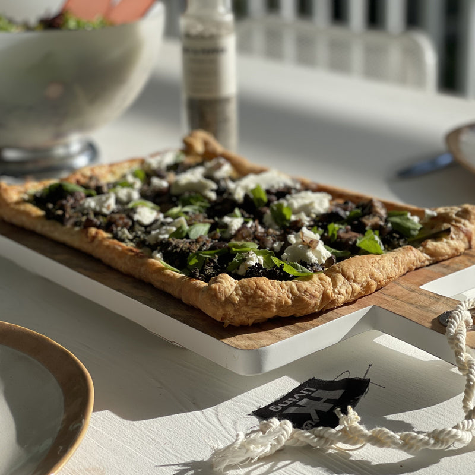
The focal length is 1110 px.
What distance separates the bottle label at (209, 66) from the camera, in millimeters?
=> 1070 mm
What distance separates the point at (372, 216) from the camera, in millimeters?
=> 861 mm
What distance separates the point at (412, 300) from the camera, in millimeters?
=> 765 mm
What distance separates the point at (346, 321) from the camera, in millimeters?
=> 749 mm
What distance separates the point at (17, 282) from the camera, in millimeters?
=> 883 mm
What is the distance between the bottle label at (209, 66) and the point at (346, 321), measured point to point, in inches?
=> 15.8 in
